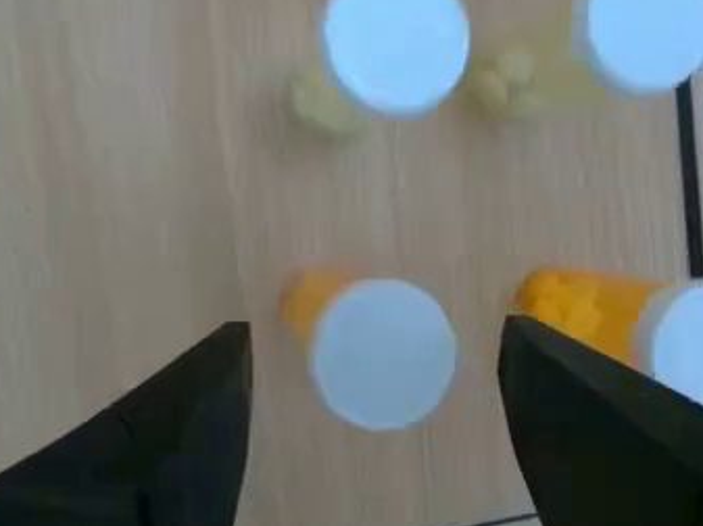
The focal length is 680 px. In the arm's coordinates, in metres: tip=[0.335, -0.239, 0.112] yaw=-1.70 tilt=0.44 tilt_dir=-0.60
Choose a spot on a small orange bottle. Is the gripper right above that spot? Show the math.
Small orange bottle: pixel (382, 351)
Going straight down, the gripper lands at: (368, 344)
Offset right in the image ≈ 0.003 m
Offset up in the image ≈ -0.002 m
Image right, in the arm's axes = (cos(yaw), sin(yaw)) = (cos(-1.70), sin(-1.70)) = (-0.129, -0.992)
Image up, in the arm's axes = (-sin(yaw), cos(yaw)) = (0.992, -0.129)
Move = offset right * image right + offset up * image up = 0.003 * (-0.129, -0.992) + (-0.002) * (0.992, -0.129) = (-0.002, -0.003) m
Goal = tip + move = (0.335, -0.239) + (-0.002, -0.003) = (0.333, -0.242) m
Distance to move = sqrt((-0.002)^2 + (-0.003)^2) = 0.004 m
Lined up (within 0.02 m)? 0.004 < 0.02, so yes
